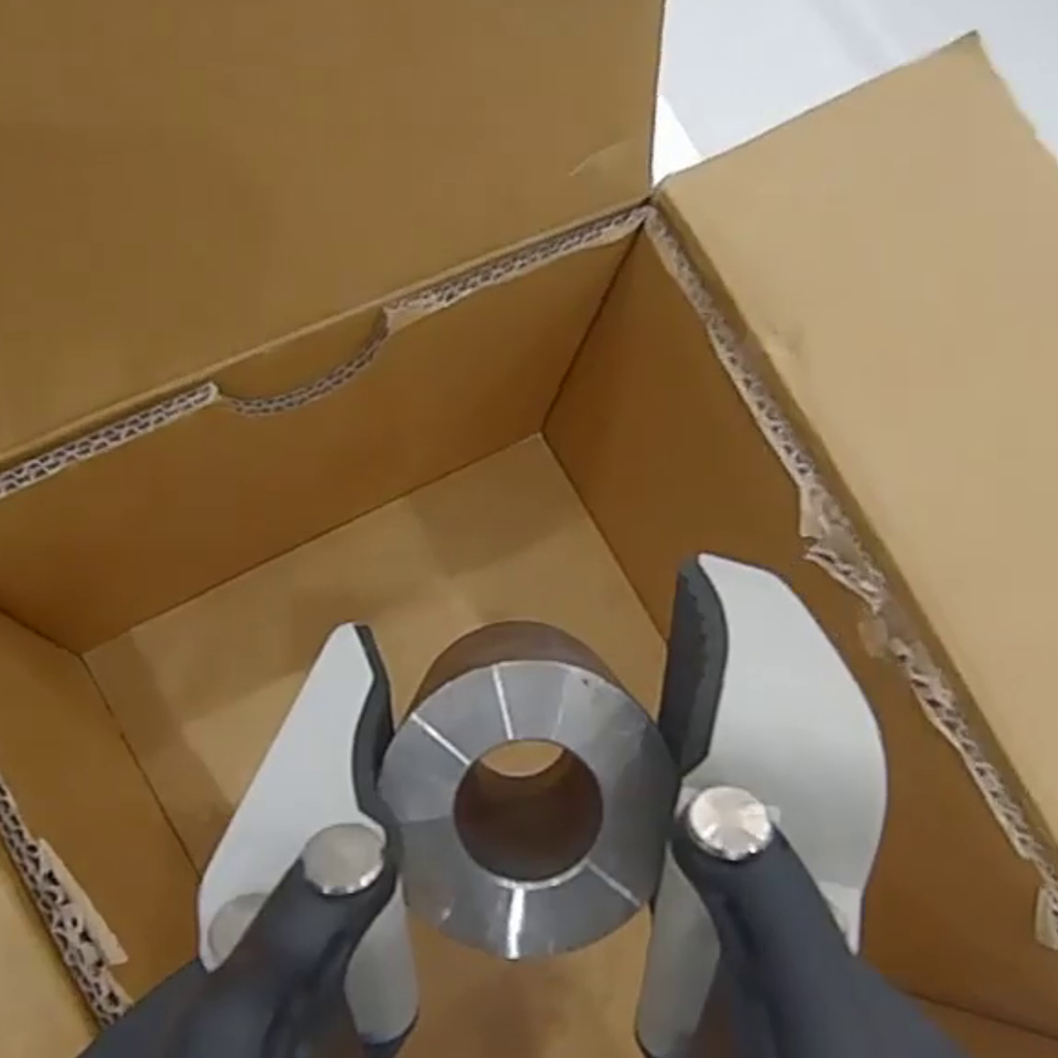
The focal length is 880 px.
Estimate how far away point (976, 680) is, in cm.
25.1
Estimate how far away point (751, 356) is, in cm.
26.6
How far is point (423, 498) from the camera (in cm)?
39.1
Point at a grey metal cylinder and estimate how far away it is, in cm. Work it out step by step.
Pixel: (566, 857)
Edge pixels: (456, 937), (603, 667)
Size in pixels = √((603 − 456)² + (937 − 667)²) = 307 px
Actual size ≈ 4.0 cm
Depth = focal length × actual size ÷ size in pixels = 880 × 4.0 ÷ 307 = 11.5 cm
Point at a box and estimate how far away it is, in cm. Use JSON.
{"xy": [152, 140], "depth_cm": 17.7}
